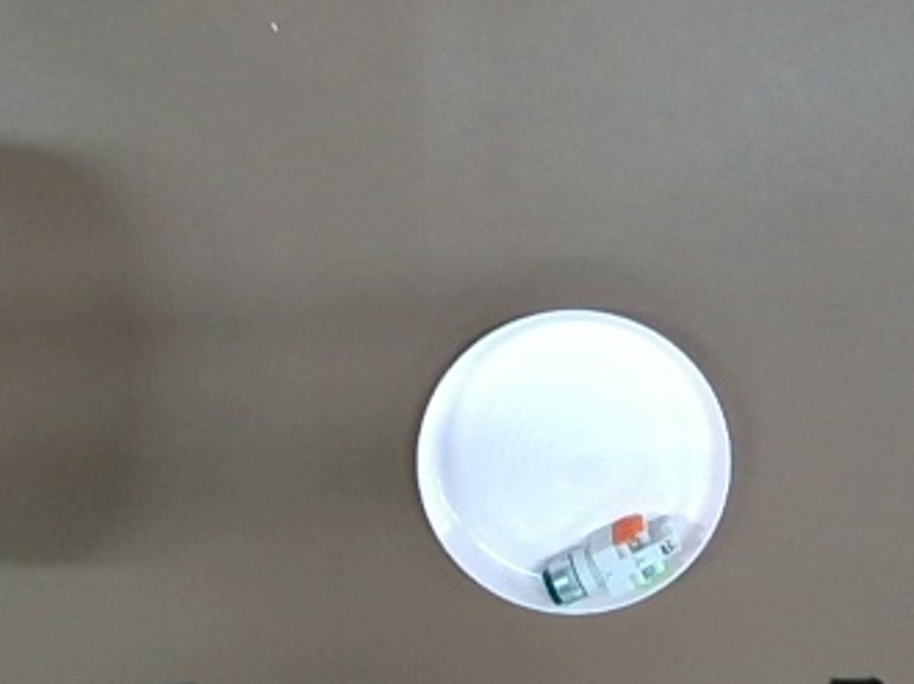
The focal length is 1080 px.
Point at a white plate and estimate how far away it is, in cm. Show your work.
Pixel: (574, 419)
Edges: (419, 462), (729, 462)
Apparent size = 729 − 419 = 310 px
Physical size ≈ 18.5 cm
Distance from the camera = focal length × physical size / apparent size = 1080 × 18.5 / 310 = 64.5 cm
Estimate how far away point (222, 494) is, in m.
0.65
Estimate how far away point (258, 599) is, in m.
0.66
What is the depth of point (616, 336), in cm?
63.4
